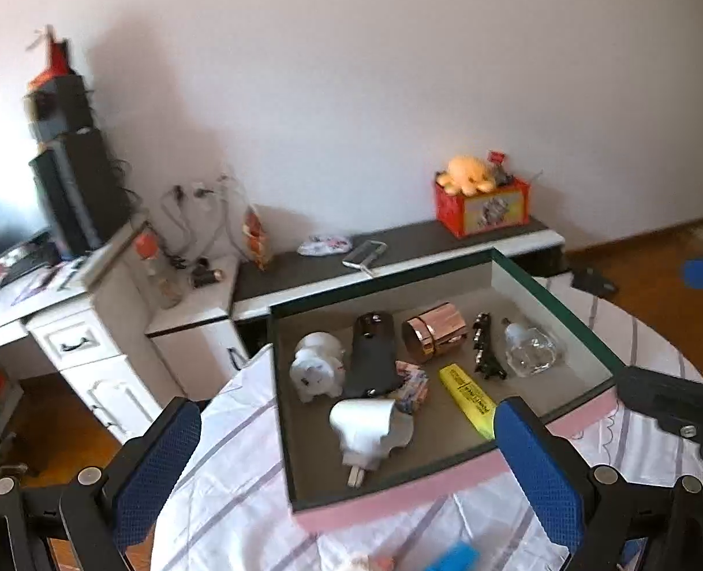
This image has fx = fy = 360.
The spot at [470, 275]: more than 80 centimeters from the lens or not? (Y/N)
N
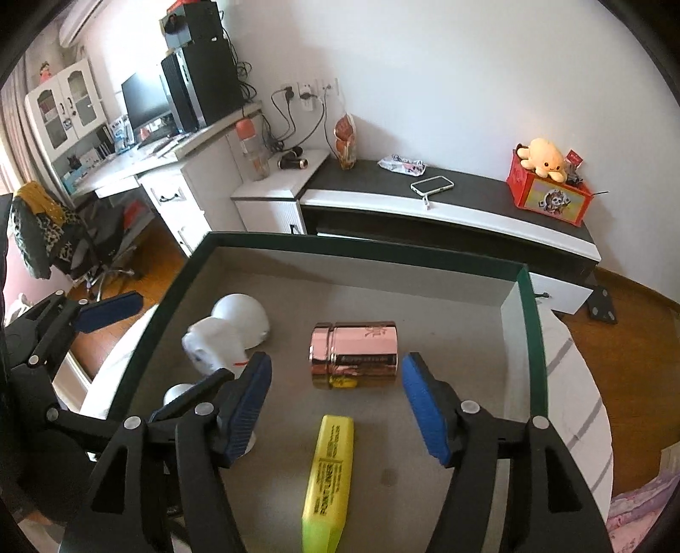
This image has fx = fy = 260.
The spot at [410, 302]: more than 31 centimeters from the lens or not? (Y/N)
N
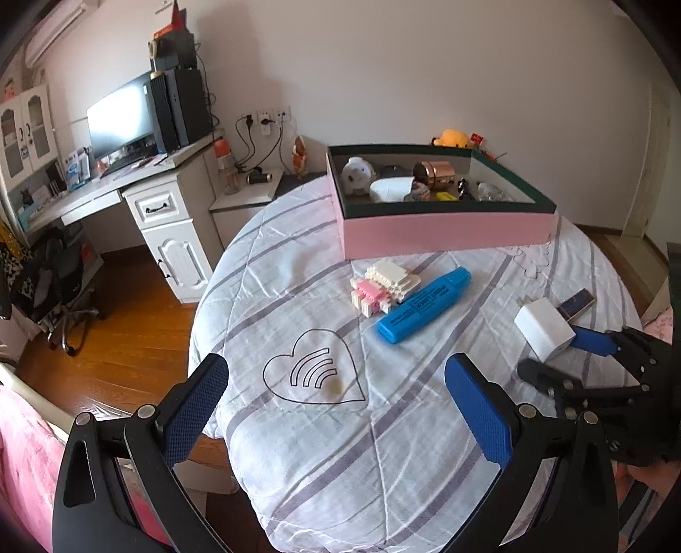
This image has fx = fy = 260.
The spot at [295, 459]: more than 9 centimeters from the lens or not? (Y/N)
Y
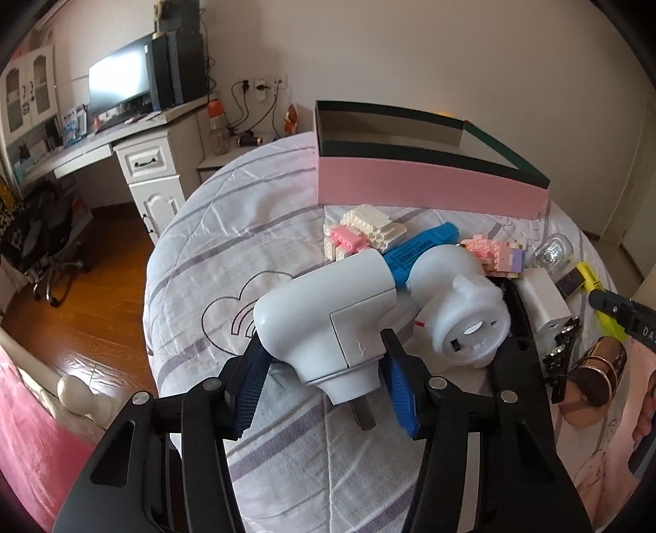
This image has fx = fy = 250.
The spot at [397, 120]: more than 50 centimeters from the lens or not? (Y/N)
N
